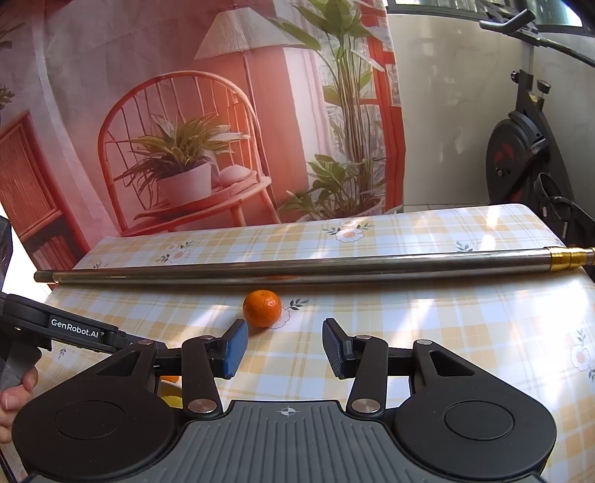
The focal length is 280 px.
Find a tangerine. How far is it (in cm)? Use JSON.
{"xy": [261, 305], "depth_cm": 26.1}
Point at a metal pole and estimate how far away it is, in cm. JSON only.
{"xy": [461, 263], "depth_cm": 24.8}
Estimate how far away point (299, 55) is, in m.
0.574
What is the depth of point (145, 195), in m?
0.619
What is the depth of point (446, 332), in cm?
21.5
